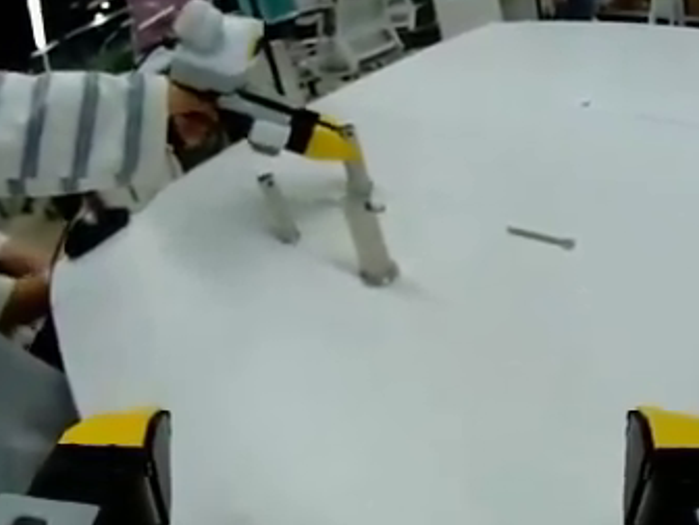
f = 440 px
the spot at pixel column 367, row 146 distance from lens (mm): 518
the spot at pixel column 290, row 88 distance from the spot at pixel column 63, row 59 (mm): 4217
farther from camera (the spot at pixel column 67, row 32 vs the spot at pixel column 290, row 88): spot at pixel column 67, row 32
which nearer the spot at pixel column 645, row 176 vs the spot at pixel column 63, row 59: spot at pixel column 645, row 176
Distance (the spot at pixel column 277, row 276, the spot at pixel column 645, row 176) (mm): 321
